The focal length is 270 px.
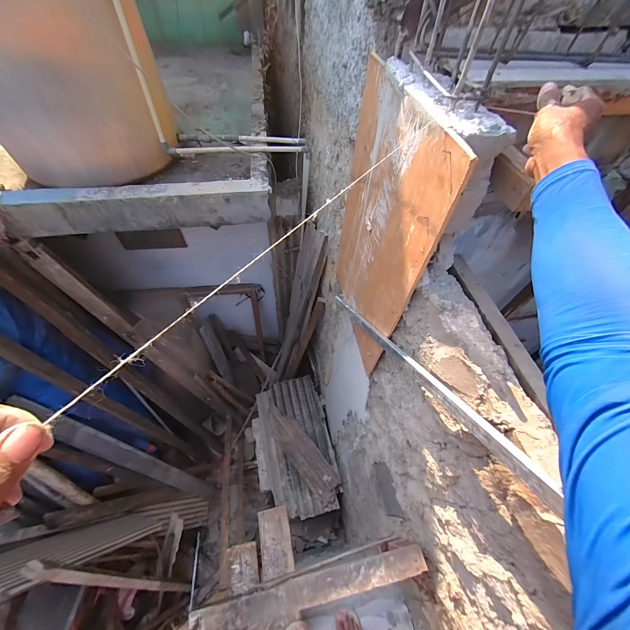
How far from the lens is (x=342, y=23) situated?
0.992 metres

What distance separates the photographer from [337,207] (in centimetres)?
141.7

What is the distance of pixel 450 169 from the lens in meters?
0.464

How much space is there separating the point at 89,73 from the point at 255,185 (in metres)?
0.736

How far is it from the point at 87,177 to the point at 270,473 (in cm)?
245.5

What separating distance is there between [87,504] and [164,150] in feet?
7.644

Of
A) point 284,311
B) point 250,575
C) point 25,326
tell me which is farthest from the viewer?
point 284,311

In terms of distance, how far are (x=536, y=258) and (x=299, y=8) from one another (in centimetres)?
215.2

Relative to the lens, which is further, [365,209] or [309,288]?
[309,288]

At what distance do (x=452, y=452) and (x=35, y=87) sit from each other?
186.9cm

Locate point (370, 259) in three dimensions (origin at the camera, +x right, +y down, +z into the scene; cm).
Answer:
(18.8, -18.8, 91.5)

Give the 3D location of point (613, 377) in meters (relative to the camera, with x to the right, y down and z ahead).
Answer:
(0.223, 0.047, 0.202)

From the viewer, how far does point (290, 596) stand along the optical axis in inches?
29.89

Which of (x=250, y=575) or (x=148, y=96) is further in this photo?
(x=148, y=96)

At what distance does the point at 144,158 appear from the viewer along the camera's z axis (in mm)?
1368

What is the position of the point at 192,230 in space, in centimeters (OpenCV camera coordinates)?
(-102.0, -69.8, 225.4)

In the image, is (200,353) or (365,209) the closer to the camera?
(365,209)

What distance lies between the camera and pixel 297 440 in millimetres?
2422

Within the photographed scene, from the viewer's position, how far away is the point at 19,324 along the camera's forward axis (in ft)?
4.461

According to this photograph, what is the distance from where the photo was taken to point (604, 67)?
0.598 m

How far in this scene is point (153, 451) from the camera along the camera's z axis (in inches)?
89.10

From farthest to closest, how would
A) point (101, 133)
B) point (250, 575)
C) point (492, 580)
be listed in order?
point (101, 133)
point (250, 575)
point (492, 580)

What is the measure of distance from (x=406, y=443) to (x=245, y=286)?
7.039ft
